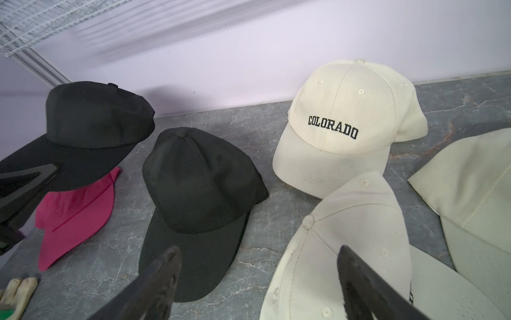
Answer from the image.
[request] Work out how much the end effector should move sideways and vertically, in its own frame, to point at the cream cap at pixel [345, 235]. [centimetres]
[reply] right 8.4, down 5.2
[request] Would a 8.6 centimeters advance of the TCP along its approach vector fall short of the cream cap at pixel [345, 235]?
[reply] No.
